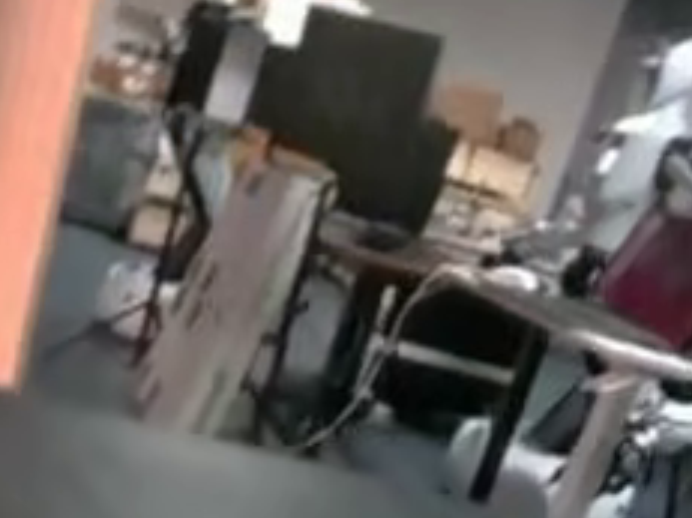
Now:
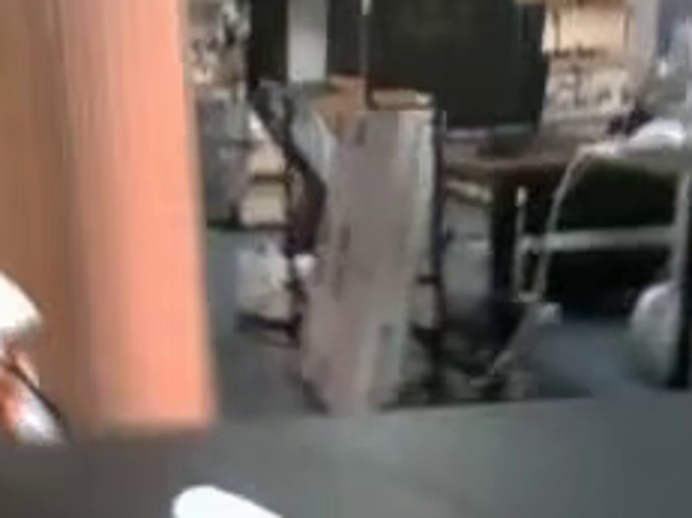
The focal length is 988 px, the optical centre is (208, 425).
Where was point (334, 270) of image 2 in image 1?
[192, 304]
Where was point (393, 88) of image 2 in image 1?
[299, 152]
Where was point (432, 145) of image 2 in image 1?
[313, 216]
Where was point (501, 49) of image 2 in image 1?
[400, 151]
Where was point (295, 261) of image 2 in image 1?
[160, 286]
